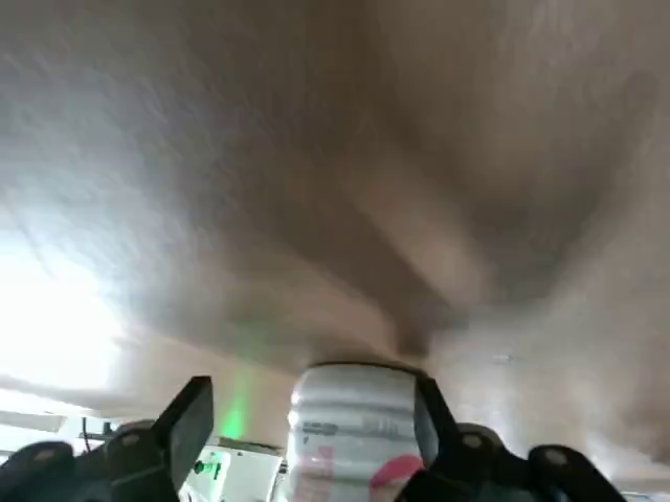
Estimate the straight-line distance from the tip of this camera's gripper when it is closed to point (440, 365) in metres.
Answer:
0.049

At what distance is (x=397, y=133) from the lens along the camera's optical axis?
0.198 feet

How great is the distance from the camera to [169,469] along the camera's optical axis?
0.110 meters

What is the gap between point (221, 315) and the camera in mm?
135

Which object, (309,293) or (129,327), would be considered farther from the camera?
(129,327)

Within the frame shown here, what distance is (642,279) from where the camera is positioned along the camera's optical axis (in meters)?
0.087

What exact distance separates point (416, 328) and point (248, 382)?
0.430ft

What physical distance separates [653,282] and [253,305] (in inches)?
4.01

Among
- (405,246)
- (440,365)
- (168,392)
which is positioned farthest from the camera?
(168,392)

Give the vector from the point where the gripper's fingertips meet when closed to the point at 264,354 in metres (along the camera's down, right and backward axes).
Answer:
(-0.010, -0.022, -0.014)

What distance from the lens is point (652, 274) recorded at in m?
0.084

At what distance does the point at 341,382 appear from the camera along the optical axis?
15.9cm

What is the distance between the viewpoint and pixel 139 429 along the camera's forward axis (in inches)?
4.18

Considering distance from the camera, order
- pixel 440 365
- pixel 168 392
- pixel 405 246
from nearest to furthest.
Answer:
pixel 405 246 < pixel 440 365 < pixel 168 392

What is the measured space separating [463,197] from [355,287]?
4.3 centimetres

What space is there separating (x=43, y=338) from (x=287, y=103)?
199 millimetres

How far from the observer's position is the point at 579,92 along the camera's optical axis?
52 millimetres

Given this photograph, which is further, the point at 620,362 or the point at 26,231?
the point at 620,362

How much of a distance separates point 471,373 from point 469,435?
6.2 cm

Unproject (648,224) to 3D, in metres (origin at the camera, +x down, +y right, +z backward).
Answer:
(-0.006, 0.055, -0.071)

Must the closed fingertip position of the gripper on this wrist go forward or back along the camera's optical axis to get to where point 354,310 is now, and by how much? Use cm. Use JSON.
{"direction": "back", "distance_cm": 3.7}

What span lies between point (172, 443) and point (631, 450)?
30.9cm

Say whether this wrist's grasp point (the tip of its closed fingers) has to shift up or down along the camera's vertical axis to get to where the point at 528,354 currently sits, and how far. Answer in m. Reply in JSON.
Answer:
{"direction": "up", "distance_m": 0.018}

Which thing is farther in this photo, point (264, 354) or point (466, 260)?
point (264, 354)

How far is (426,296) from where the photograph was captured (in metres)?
0.106

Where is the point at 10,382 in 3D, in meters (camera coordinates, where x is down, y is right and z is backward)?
(0.104, -0.269, -0.332)

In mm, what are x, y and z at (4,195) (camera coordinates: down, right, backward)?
(-13, -70, -85)
